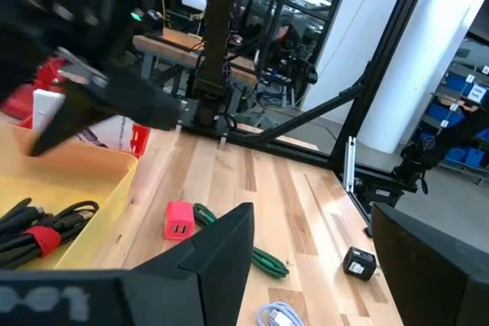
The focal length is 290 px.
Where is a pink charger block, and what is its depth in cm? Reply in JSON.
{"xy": [180, 223], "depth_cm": 36.6}
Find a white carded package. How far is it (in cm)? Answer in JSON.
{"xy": [110, 134], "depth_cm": 42.6}
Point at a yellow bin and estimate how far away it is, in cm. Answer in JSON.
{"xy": [81, 172], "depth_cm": 39.2}
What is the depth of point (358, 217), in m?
0.617
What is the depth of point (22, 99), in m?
0.513
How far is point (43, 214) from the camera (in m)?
0.310
